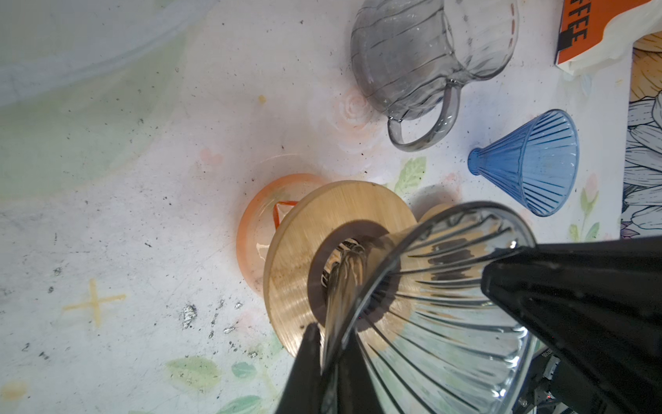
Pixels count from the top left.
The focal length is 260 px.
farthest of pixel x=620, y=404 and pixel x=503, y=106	Pixel x=503, y=106.
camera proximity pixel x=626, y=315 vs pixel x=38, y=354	Pixel x=626, y=315.
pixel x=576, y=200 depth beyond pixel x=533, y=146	15.9 cm.
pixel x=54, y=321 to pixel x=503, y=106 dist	46.8 cm.
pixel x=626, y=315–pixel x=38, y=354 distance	30.4 cm.
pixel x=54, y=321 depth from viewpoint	17.8 cm.
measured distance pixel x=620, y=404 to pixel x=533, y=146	25.0 cm.
